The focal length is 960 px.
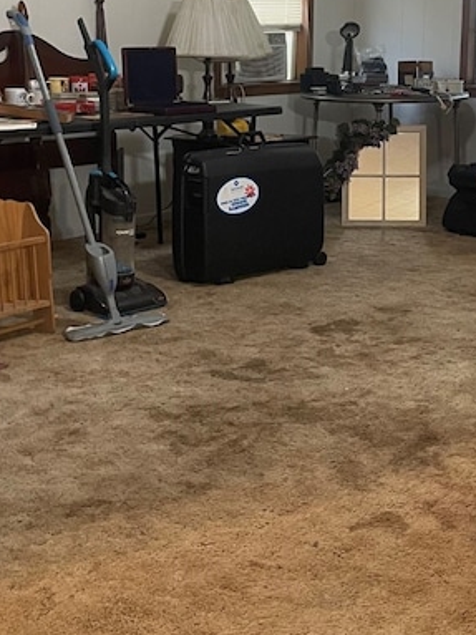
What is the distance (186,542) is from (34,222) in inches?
73.3

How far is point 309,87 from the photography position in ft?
20.2

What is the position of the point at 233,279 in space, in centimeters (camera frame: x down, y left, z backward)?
(-18, 2, -453)

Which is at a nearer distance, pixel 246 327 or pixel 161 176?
pixel 246 327

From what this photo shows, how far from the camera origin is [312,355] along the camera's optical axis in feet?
11.8

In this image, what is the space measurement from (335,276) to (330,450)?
75.4 inches

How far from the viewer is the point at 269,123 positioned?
6507 millimetres

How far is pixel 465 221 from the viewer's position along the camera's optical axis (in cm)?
549

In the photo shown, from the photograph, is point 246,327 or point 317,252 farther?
point 317,252

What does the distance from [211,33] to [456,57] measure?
6.27ft

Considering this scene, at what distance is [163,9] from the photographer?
18.8ft

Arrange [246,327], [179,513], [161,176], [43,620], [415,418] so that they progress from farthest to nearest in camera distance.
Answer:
[161,176]
[246,327]
[415,418]
[179,513]
[43,620]

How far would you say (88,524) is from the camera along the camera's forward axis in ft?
8.22

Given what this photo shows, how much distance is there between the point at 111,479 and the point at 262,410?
592mm

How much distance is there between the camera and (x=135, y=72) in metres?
5.17

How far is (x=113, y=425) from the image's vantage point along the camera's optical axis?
3.06 m

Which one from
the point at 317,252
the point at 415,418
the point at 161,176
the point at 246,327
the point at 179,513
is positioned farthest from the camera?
the point at 161,176

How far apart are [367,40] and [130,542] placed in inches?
207

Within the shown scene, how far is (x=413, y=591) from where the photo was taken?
2175 millimetres

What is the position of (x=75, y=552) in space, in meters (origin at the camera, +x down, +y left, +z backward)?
(0.53, 0.37, -2.39)

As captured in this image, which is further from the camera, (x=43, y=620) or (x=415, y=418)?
(x=415, y=418)

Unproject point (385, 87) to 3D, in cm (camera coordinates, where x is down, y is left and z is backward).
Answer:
(-152, -97, -616)

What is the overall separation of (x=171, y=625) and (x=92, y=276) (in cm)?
213
